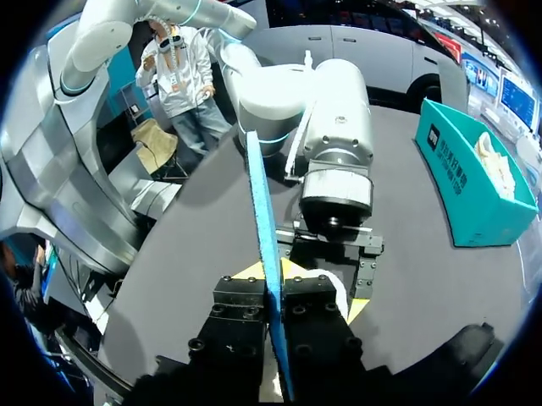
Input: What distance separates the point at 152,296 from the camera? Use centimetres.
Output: 22.7 cm
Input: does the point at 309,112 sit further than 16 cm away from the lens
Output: yes
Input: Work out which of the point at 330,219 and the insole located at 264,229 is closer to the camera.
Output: the insole located at 264,229
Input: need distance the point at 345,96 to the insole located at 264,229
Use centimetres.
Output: 21.4 cm
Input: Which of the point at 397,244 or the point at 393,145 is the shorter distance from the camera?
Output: the point at 397,244
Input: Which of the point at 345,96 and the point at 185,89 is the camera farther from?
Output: the point at 185,89
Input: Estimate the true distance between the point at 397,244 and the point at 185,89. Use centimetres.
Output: 135.4 cm
